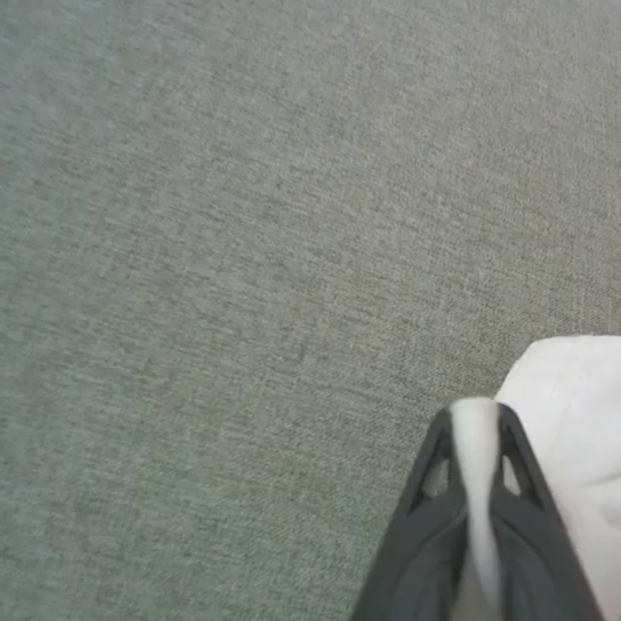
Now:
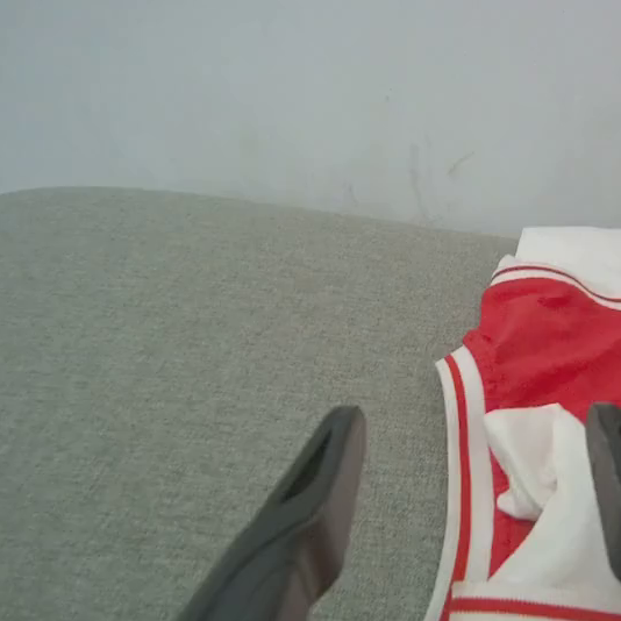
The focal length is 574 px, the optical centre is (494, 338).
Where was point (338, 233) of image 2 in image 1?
out of view
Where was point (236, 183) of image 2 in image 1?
out of view
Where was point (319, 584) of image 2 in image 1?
on the gripper
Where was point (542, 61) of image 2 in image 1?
out of view
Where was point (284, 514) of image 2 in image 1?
on the gripper
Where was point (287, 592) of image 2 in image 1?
on the gripper
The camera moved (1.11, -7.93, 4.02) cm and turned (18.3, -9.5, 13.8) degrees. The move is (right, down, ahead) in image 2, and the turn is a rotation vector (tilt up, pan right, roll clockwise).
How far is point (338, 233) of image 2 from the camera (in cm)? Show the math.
Same point in image 1: out of view, so can't triangulate
Estimated depth ≈ 36.4 cm
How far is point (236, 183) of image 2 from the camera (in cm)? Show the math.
Same point in image 1: out of view, so can't triangulate
Estimated depth ≈ 52.3 cm
